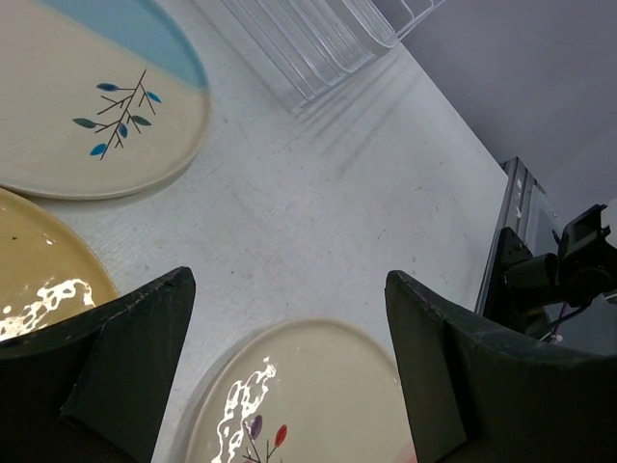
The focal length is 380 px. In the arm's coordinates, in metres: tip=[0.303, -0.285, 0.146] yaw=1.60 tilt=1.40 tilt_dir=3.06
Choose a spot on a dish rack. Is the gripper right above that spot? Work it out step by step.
Dish rack: at (318, 42)
Where the gripper would land: (178, 338)
Offset right in the image ≈ 0.107 m
Offset up in the image ≈ 0.365 m
Image right, in the arm's axes = (cos(yaw), sin(yaw)) = (cos(1.60), sin(1.60)) = (-0.029, 1.000)
Image up, in the arm's axes = (-sin(yaw), cos(yaw)) = (-1.000, -0.029)
Move = offset right × image right + offset up × image up = 0.107 × (-0.029, 1.000) + 0.365 × (-1.000, -0.029) = (-0.368, 0.096) m
Goal = tip + move = (0.303, -0.285) + (-0.368, 0.096) = (-0.065, -0.189) m
Distance to move = √((-0.368)² + 0.096²) = 0.380 m
Lined up (within 0.02 m)? 0.380 ≥ 0.02, so no
